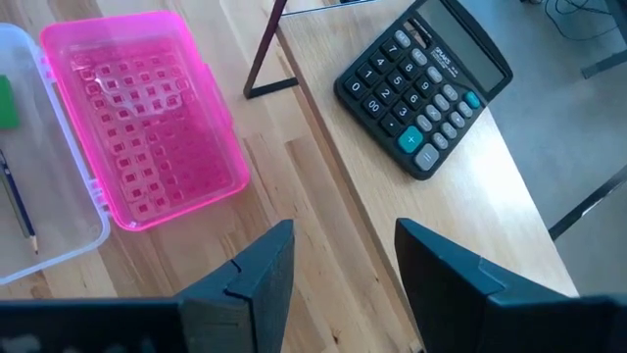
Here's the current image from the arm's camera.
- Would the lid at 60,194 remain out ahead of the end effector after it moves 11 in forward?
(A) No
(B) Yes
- A
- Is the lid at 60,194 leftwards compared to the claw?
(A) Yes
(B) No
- A
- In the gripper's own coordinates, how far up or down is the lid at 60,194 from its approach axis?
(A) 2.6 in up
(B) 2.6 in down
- B
